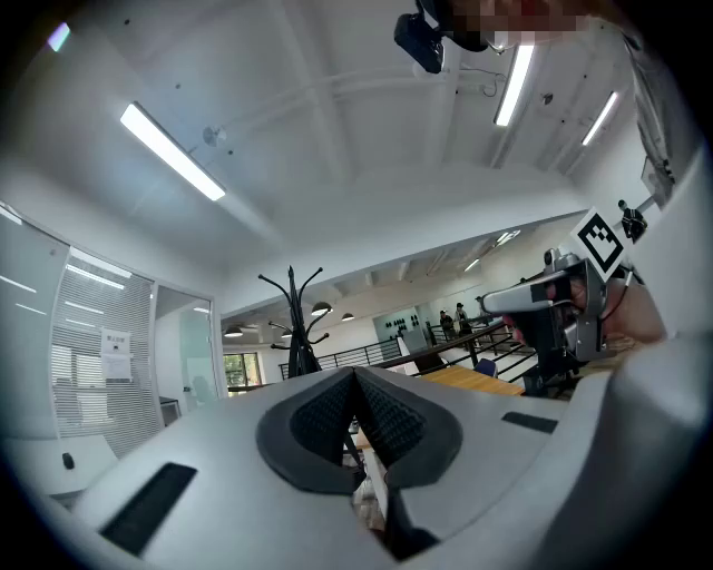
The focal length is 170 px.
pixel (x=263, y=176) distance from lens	6.7 ft
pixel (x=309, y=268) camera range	7.4 ft
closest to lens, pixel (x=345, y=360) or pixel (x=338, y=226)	Pixel (x=338, y=226)
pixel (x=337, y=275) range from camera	7.1 ft
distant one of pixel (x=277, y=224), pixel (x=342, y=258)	Pixel (x=277, y=224)
